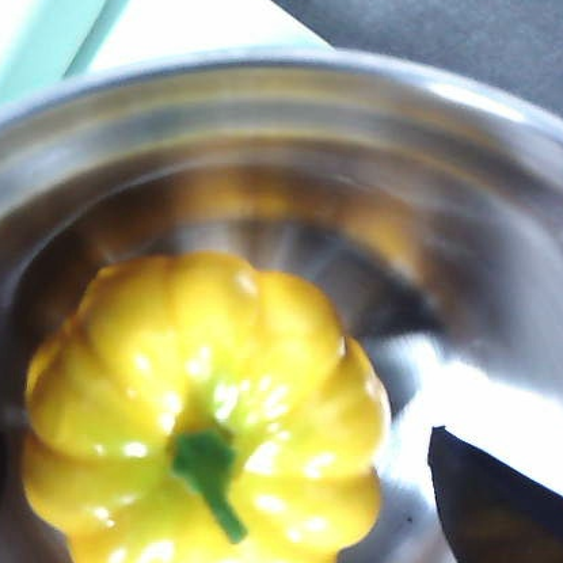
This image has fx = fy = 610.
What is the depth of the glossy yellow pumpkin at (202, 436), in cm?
11.7
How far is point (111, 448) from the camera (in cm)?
11.4
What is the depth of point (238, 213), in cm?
14.4
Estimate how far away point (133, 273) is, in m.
0.12
